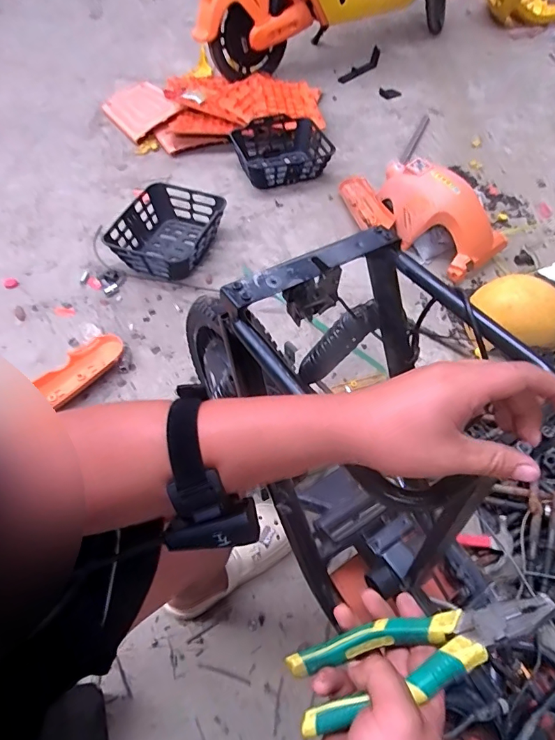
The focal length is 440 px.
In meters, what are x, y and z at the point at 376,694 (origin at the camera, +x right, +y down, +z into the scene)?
(0.064, 0.211, 0.287)

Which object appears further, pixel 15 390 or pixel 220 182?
pixel 220 182

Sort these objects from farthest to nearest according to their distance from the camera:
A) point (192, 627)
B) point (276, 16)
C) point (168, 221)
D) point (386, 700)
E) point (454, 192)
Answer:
point (276, 16) > point (168, 221) > point (454, 192) > point (192, 627) > point (386, 700)

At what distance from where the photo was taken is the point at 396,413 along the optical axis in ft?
0.934

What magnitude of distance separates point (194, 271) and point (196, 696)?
38.79 inches

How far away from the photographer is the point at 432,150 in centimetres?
173.6

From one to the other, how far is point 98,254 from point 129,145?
711 millimetres

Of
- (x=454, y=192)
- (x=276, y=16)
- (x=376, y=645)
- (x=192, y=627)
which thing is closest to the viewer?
(x=376, y=645)

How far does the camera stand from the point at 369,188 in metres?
1.484

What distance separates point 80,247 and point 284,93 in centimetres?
110.2

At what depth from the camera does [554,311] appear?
1.043m

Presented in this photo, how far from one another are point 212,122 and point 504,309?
1298 millimetres

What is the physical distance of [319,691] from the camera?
0.313 m

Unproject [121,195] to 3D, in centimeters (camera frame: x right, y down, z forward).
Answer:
(-53.5, -59.8, 151.8)

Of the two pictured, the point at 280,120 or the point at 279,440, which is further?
the point at 280,120

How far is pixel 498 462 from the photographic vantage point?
0.289 metres

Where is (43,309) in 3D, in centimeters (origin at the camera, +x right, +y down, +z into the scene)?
(-62.4, -16.1, 118.1)

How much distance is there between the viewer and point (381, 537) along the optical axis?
1.931ft

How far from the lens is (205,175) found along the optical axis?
1.555 meters

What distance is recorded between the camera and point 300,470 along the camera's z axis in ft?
1.002

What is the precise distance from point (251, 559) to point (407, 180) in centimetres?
112.2

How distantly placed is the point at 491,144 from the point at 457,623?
1.890m

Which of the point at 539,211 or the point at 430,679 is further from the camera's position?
the point at 539,211
